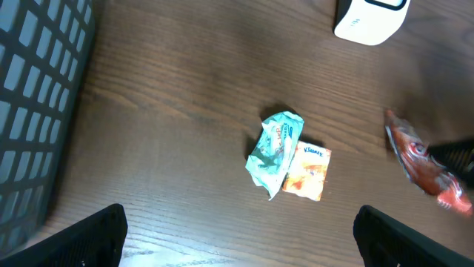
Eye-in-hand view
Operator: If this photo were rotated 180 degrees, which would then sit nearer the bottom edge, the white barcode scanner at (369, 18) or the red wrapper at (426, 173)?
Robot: the white barcode scanner
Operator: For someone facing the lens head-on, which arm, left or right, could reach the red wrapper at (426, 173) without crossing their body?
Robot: left
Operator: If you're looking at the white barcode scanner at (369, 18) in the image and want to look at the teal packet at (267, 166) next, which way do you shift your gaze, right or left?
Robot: left
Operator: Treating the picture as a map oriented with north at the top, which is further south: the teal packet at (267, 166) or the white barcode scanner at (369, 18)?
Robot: the teal packet
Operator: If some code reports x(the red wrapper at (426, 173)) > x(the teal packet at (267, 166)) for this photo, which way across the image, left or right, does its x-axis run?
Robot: right
